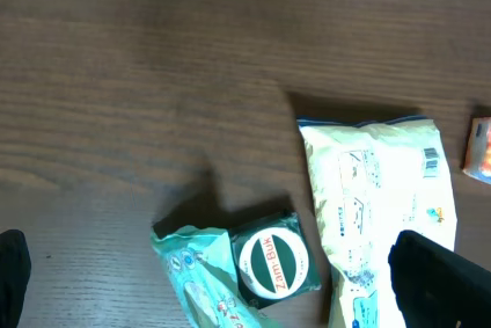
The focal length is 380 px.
Suppose the barcode at [431, 154] gets flicked horizontally so it crosses the whole picture before leaving. Does it go right or left?
Answer: Left.
To bring the barcode at [431, 154] and the gripper together by moving only the barcode at [431, 154], which way should it go in the camera view: right or left?
Answer: Left.
